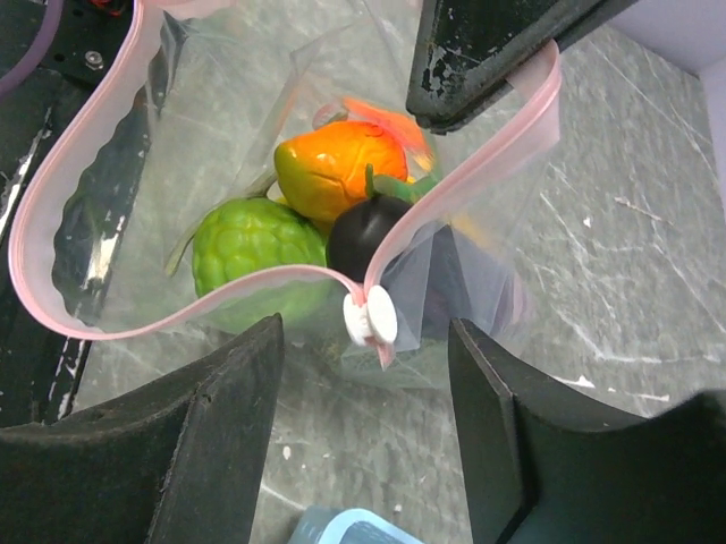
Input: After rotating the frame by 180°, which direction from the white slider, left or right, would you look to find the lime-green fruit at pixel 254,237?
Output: right
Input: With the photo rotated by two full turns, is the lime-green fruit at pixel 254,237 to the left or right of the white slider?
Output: left
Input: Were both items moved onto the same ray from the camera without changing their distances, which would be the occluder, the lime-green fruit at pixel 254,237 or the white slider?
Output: the white slider
